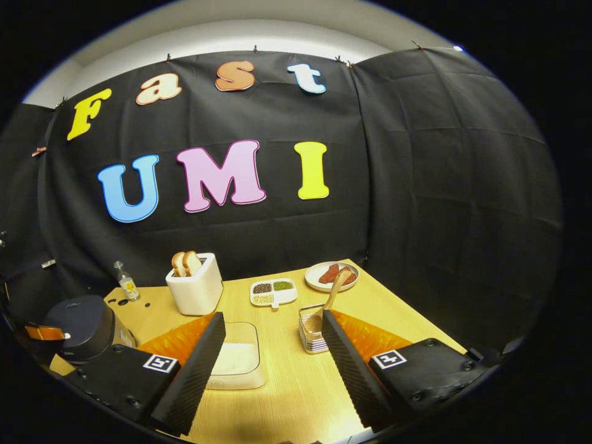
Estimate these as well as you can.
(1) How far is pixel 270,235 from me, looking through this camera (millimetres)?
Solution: Approx. 887 millimetres
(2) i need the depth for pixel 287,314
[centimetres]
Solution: Approx. 51.8 centimetres
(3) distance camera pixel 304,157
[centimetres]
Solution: Approx. 91.1 centimetres
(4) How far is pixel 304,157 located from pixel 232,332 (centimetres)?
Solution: Approx. 86.4 centimetres
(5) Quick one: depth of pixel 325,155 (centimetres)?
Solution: Approx. 96.1 centimetres
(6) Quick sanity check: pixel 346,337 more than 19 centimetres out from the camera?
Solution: No
